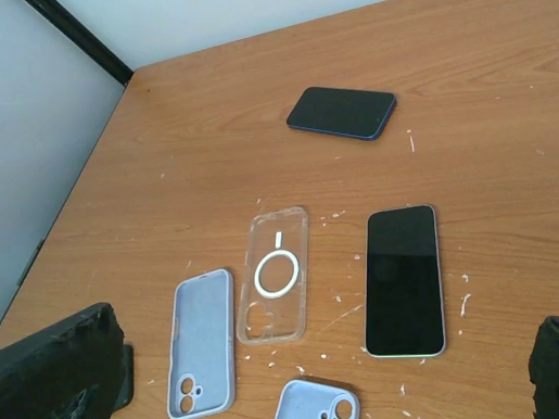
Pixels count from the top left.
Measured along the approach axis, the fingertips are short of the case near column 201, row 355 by 24.6 centimetres.
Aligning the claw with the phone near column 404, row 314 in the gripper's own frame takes 6.8 centimetres right and 20.7 centimetres down.
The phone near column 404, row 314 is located 30.4 centimetres from the end effector's fingertips.
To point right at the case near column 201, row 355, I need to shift 13.6 centimetres left and 30.4 centimetres down.
